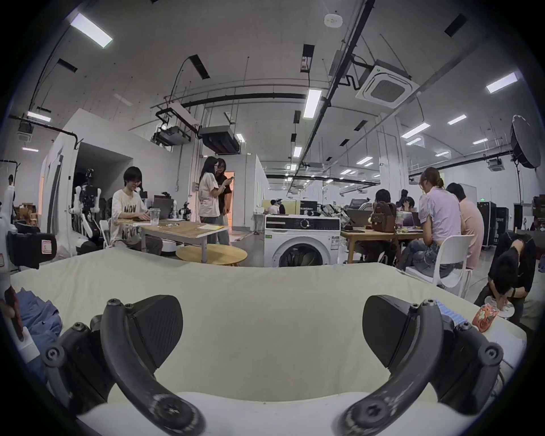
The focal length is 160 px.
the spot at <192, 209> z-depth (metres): 5.65
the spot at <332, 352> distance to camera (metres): 0.26
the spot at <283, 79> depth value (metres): 3.54
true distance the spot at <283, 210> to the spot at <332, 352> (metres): 6.46
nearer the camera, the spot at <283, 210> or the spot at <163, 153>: spot at <163, 153>
